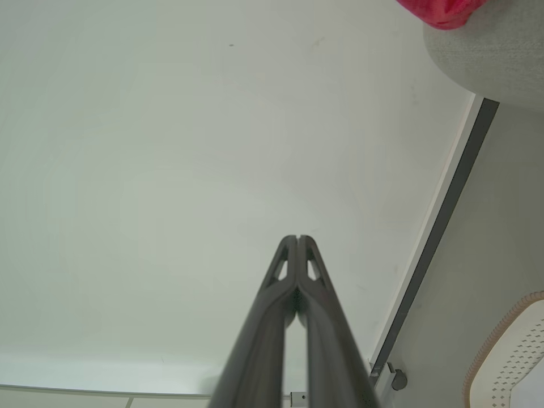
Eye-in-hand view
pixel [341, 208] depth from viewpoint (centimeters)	71.4
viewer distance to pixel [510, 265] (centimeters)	51.4
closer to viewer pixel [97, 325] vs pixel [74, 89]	pixel [74, 89]
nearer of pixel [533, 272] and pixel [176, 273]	pixel [533, 272]
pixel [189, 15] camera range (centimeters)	54.2
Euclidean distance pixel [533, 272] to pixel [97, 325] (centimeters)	119.3
